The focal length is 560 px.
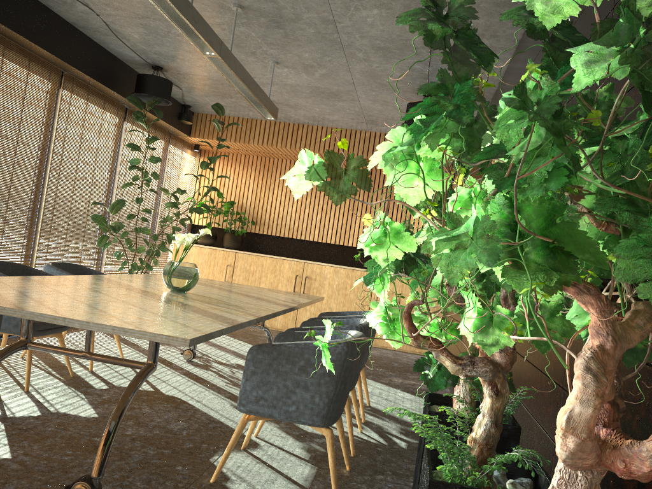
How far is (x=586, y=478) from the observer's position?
78 cm

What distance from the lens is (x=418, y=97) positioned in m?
6.99

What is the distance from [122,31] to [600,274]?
20.5ft

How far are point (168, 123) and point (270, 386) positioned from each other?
6.50 metres

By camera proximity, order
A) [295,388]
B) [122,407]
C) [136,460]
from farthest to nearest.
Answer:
1. [136,460]
2. [295,388]
3. [122,407]

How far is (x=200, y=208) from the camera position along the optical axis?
8.15 m

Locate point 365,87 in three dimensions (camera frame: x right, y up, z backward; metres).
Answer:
(0.48, 1.91, -6.89)

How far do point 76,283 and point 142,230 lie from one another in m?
4.87

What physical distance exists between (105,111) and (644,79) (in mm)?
7762

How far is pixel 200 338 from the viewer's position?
2.65 metres

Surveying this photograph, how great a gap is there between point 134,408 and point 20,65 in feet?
12.5

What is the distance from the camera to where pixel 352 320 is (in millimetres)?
4633

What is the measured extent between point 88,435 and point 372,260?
2996 mm

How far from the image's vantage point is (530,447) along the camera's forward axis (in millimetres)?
2602

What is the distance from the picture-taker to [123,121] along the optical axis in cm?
797

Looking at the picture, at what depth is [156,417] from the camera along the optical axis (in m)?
4.26

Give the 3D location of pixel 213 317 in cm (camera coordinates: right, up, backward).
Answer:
(-67, -43, -335)

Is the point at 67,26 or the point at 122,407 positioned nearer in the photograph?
the point at 122,407

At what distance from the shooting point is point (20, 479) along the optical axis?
295cm

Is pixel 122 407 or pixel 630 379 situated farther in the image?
pixel 122 407

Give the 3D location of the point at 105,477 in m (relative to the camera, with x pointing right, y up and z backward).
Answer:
(-1.22, -1.29, -3.11)

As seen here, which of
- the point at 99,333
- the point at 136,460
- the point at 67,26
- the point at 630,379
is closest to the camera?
the point at 630,379
